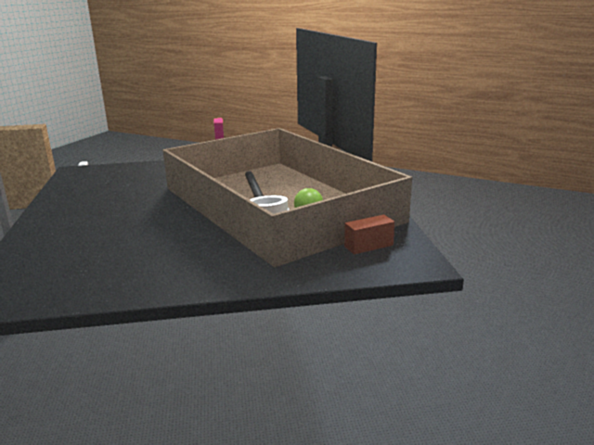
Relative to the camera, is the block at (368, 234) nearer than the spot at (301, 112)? yes
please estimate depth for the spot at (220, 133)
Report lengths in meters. about 2.92 meters
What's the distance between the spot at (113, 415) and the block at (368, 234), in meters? about 1.20 meters
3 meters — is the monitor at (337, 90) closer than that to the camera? yes
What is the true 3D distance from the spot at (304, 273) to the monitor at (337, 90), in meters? about 0.74 meters
